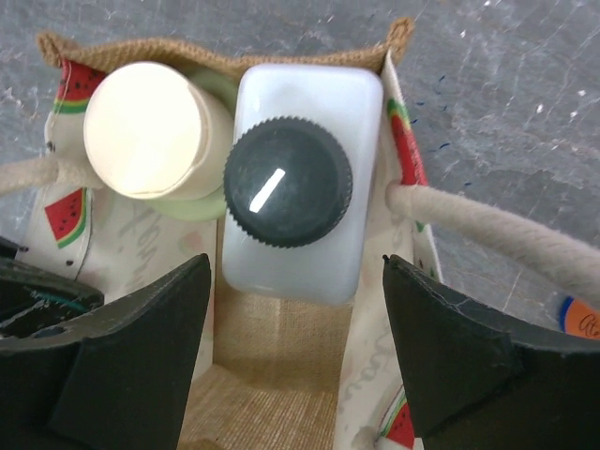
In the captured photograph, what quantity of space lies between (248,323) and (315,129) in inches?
8.71

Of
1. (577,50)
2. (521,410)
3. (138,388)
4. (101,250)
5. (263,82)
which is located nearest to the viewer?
(521,410)

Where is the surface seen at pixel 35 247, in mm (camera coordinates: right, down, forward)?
(-115, 9, 157)

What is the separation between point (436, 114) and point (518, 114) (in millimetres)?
54

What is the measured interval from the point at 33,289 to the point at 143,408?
0.337ft

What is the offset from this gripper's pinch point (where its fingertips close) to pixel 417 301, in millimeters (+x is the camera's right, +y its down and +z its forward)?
(37, 5, -42)

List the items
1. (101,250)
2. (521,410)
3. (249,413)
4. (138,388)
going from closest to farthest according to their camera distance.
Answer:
(521,410)
(138,388)
(101,250)
(249,413)

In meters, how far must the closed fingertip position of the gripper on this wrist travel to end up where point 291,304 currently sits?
0.137

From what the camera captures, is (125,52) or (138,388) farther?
(125,52)

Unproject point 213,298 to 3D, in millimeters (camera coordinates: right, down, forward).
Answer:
(-68, 57, 289)

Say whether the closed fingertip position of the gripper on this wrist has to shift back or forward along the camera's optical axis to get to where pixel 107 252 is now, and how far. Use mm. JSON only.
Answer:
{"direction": "forward", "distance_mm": 35}

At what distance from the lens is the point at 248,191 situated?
9.9 cm

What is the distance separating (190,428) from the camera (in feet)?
0.611

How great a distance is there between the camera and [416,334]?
0.109 m

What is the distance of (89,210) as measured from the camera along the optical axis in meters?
0.165

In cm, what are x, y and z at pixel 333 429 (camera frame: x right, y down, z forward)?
(2.0, 12.1, 21.6)

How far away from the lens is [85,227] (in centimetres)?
16.7

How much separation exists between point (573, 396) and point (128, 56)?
0.151 meters

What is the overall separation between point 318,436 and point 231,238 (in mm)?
152

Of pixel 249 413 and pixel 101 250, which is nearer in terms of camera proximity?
pixel 101 250

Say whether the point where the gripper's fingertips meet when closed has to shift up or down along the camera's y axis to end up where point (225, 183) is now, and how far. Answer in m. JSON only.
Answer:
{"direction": "up", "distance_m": 0.029}

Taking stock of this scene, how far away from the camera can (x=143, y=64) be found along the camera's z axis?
0.400 feet

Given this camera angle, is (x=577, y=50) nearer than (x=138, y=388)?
No

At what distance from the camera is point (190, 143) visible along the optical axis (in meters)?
0.123

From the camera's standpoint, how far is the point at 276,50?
0.272 metres

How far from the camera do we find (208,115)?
12.5cm

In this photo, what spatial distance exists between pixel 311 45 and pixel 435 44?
87 mm
